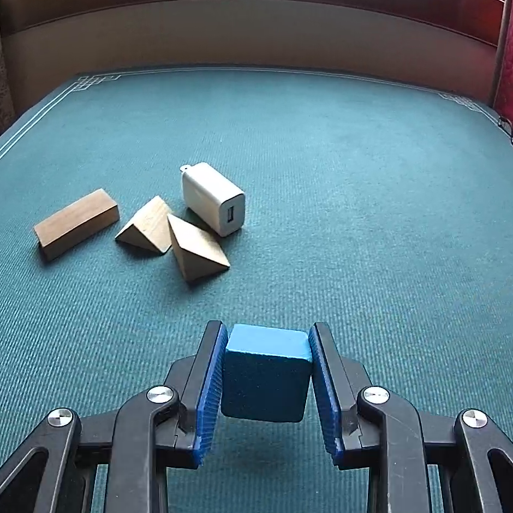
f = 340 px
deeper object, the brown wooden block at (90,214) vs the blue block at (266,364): the brown wooden block
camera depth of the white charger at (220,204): 19.4 centimeters
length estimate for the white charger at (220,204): 5.6 centimeters
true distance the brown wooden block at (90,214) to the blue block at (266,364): 16.2 centimeters
